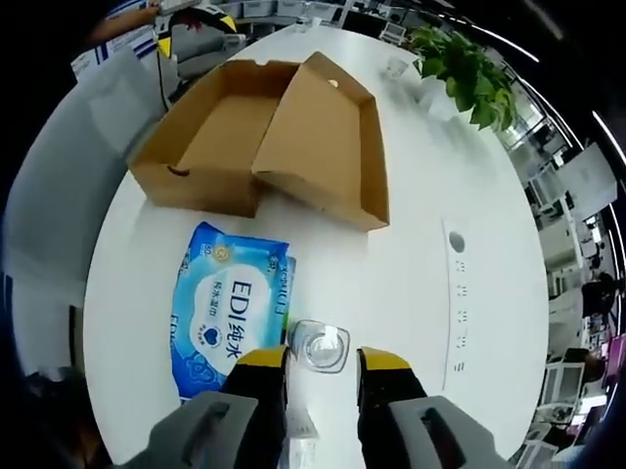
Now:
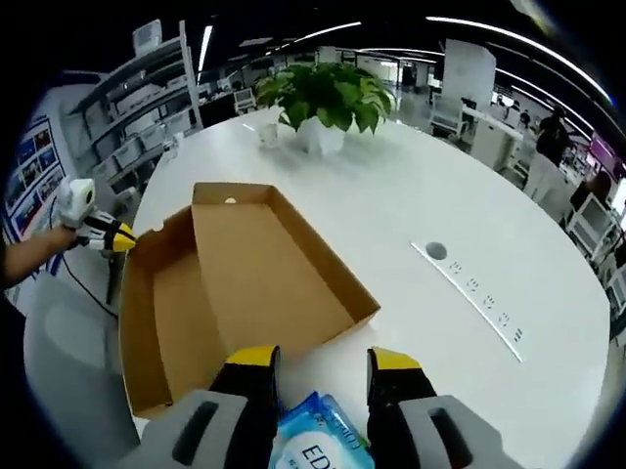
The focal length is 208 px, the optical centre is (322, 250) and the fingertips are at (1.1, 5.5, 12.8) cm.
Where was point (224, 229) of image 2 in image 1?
[315, 98]
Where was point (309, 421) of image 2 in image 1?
[263, 260]
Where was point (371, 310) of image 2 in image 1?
[380, 215]
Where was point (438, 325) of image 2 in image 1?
[415, 288]
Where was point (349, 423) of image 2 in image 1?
[289, 293]
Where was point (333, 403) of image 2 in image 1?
[291, 266]
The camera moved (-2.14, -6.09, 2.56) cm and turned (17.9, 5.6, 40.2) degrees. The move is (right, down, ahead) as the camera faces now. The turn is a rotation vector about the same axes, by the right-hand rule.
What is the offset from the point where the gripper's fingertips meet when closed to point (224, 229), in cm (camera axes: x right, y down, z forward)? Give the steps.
Match in image 1: (315, 98)
Lens distortion: too large to triangulate
Depth ≈ 28.1 cm
Right of the camera ≈ -14.4 cm
Down from the camera ≈ -3.2 cm
Offset = (right, down, depth) − fingertips = (-14.4, -3.2, 28.1) − (1.1, 5.5, 12.8) = (-15.5, -8.7, 15.3) cm
Would the fingertips close on that exact spot? no
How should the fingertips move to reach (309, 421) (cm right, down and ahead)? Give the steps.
Match in image 1: (263, 260)
Lens distortion: too large to triangulate
Depth ≈ 14.9 cm
Right of the camera ≈ -1.2 cm
Down from the camera ≈ 16.5 cm
Offset = (right, down, depth) − fingertips = (-1.2, 16.5, 14.9) − (1.1, 5.5, 12.8) = (-2.3, 11.0, 2.1) cm
Would the fingertips close on that exact spot? no
